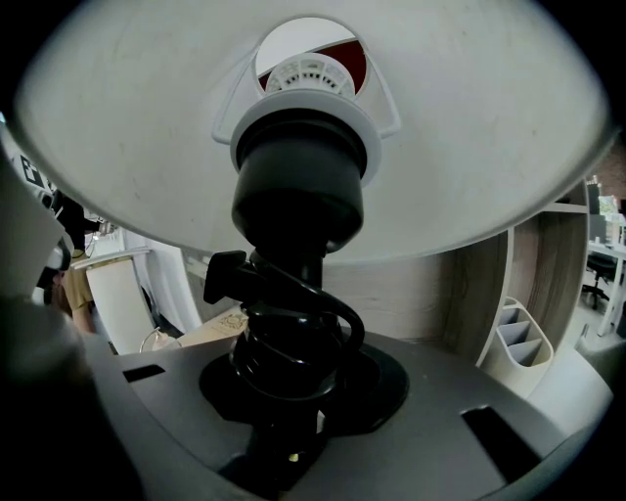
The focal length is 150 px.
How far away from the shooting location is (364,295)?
0.30 m

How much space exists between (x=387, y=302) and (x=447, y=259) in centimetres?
14.6

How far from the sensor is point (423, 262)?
24.2cm

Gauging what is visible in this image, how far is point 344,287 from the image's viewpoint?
309 mm

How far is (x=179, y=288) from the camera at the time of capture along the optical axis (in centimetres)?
70.9

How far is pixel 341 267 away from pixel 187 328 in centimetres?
120.9

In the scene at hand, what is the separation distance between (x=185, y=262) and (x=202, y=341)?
0.693ft

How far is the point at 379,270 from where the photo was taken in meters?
0.28

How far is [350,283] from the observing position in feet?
0.99

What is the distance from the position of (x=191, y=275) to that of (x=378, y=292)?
47.5cm

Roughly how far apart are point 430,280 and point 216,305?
1.868ft

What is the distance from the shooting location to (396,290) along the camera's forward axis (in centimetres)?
26.9

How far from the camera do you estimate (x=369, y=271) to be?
284 mm

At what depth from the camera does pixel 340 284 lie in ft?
1.02

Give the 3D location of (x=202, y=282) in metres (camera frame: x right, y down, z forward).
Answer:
(-0.324, 0.095, 0.371)

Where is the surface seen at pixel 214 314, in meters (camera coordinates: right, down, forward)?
(-0.307, 0.201, 0.390)

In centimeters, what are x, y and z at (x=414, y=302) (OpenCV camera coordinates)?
(20.6, 10.8, 25.8)

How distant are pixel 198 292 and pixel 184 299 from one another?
1.980 ft
